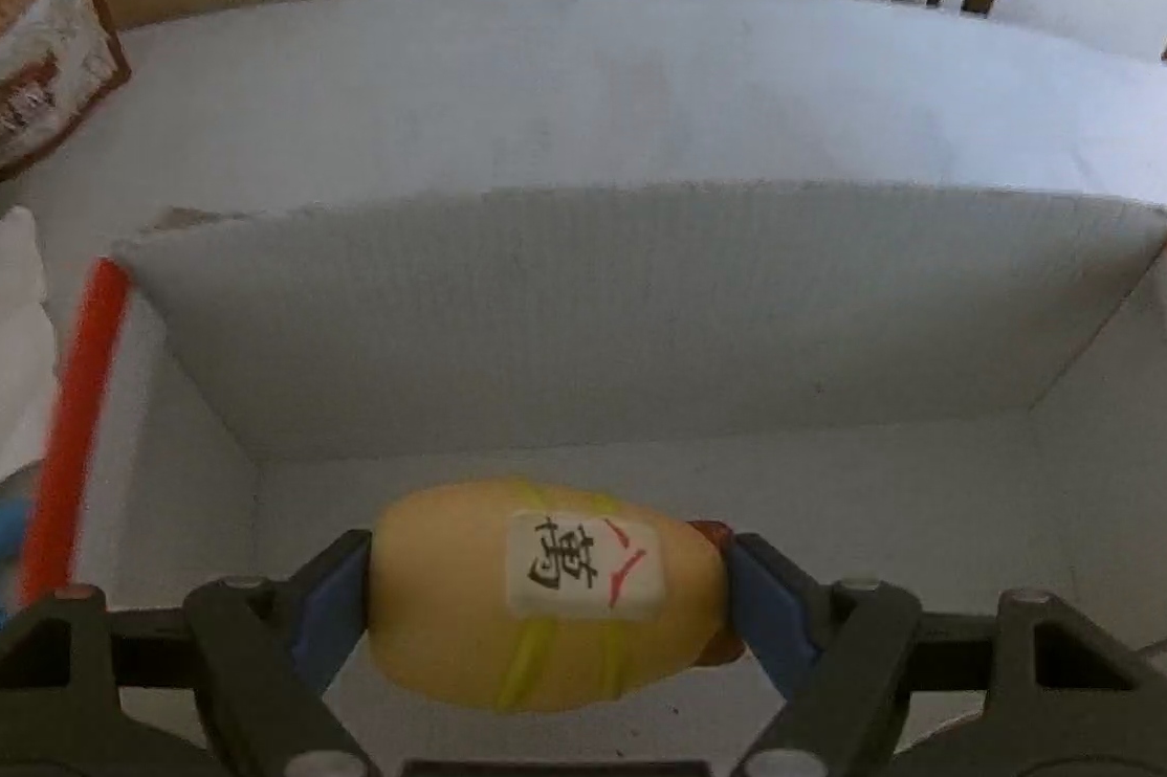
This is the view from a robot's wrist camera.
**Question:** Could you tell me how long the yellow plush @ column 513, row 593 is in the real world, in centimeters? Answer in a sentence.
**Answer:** In real life, the yellow plush @ column 513, row 593 is about 6.3 centimeters long.

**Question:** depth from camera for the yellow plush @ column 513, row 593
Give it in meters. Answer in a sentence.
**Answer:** The yellow plush @ column 513, row 593 sits 0.124 meters from the camera.

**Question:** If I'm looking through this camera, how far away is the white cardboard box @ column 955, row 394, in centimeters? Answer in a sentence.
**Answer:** The estimated depth of the white cardboard box @ column 955, row 394 from the camera is 23.6 centimeters.

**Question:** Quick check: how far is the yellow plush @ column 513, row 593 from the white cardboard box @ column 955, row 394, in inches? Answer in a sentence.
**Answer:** The yellow plush @ column 513, row 593 and the white cardboard box @ column 955, row 394 are 7.1 inches apart.

